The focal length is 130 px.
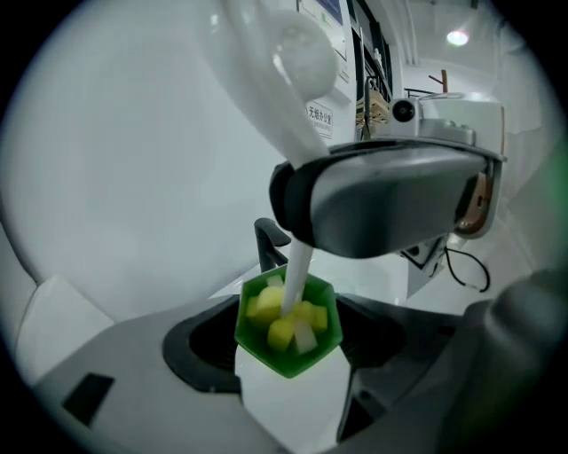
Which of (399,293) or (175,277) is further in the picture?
(399,293)

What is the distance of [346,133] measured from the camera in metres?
0.53

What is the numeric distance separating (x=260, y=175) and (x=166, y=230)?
247 millimetres

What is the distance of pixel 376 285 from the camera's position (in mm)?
333

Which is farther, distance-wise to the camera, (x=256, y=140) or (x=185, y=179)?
(x=256, y=140)

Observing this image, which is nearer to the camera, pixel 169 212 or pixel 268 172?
pixel 169 212

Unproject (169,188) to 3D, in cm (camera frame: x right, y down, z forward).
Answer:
(-20.7, -7.0, 18.9)

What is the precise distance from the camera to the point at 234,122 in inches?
8.91

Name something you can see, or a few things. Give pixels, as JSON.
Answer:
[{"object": "cup", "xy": [288, 355]}]

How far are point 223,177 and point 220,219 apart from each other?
0.307 feet

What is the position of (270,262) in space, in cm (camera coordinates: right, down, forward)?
(-3.5, 7.8, 29.3)

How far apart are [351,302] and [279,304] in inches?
1.50

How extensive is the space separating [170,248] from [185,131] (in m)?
0.23

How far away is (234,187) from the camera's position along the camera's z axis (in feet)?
0.94

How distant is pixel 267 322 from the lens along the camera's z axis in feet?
0.20

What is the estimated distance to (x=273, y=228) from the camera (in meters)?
0.24

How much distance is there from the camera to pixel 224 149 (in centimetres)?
23.7

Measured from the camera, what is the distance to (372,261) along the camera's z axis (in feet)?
1.33
